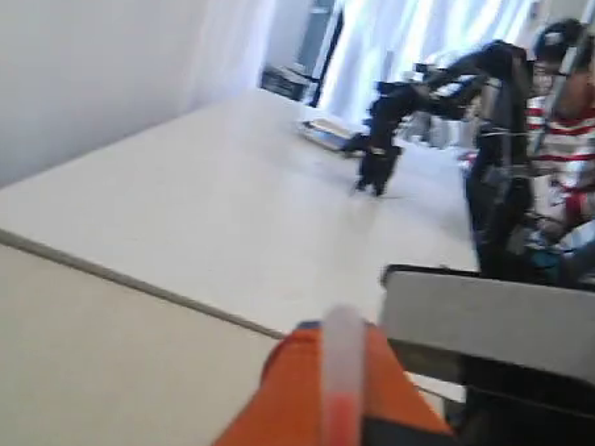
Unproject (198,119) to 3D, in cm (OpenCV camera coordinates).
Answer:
(-25.1, -26.4, 164.6)

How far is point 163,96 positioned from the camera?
150.0cm

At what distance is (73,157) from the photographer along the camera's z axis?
1213mm

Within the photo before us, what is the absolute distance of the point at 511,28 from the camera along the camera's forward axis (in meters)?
3.228

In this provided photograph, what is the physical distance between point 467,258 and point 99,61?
0.788 meters

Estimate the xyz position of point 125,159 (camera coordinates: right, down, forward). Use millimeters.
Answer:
(-313, -116, 1203)

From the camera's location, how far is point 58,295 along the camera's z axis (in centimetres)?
76.0

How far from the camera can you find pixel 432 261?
1200 mm

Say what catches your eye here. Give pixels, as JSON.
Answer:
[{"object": "stick", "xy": [341, 433]}, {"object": "striped shirt", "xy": [586, 146]}]

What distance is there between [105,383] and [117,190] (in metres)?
0.478

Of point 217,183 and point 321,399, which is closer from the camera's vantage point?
point 321,399

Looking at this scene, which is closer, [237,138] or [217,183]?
[217,183]

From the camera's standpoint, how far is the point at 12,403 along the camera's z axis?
58.9cm

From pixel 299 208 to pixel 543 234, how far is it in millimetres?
511

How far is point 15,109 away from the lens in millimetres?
1007

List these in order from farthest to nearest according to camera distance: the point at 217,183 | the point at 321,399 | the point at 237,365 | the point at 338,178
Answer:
the point at 338,178 → the point at 217,183 → the point at 237,365 → the point at 321,399

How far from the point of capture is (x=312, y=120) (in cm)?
202.0

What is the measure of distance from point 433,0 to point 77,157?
243.6cm
